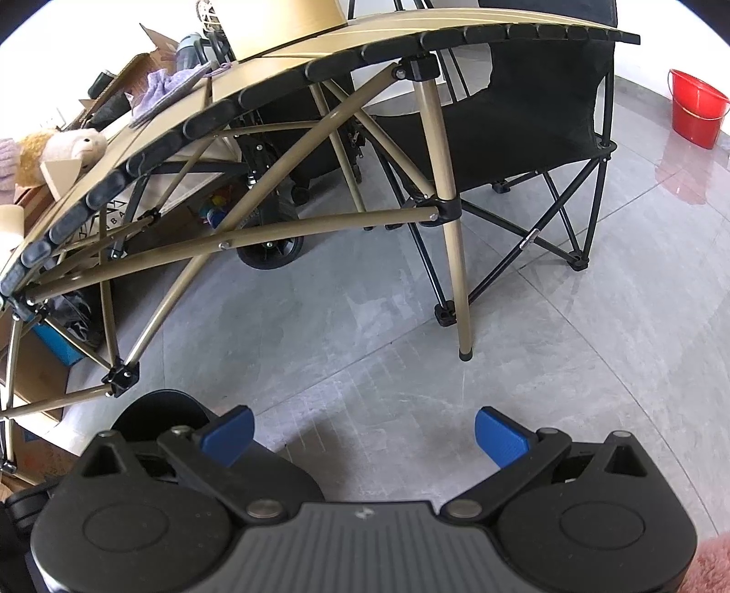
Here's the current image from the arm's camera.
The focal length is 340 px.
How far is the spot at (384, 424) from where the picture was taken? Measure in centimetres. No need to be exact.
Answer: Around 53 cm.
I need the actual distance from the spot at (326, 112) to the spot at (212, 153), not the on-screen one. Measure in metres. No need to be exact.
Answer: It comes to 0.26 m.
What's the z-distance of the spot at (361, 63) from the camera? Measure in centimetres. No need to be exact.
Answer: Maybe 12 cm.
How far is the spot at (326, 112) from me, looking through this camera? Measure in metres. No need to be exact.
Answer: Maybe 0.55 m.
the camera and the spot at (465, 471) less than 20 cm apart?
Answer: nope
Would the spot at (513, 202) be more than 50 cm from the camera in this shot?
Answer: yep
